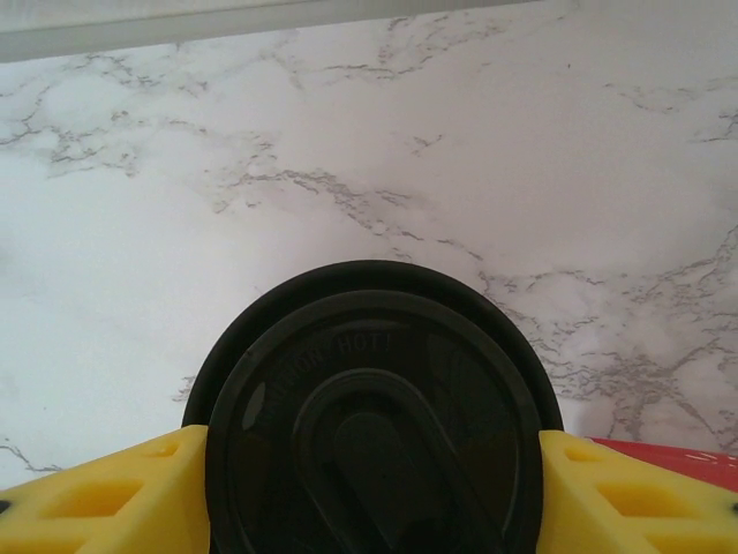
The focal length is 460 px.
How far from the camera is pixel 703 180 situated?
185mm

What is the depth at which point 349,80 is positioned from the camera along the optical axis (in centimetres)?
20.8

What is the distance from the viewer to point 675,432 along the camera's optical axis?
172mm

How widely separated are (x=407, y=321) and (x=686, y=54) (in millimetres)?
194

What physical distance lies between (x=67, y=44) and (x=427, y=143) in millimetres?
191

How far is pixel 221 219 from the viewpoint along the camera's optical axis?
20.4 centimetres

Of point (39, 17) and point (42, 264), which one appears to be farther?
point (39, 17)

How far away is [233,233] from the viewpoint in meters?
0.203

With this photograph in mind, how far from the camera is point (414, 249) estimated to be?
193mm

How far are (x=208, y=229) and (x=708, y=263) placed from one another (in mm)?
211

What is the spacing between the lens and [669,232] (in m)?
0.183

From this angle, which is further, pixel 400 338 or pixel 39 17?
pixel 39 17

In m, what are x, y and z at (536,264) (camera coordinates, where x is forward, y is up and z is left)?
(0.187, 0.007, -0.069)

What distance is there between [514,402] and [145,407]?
16.6 centimetres

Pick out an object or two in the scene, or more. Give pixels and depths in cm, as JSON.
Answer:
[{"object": "top black lid", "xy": [375, 427], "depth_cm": 9.0}]

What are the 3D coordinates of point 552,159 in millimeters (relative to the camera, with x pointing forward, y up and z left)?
(193, 52, -79)

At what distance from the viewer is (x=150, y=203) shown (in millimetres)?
209

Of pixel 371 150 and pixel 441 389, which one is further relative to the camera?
pixel 371 150
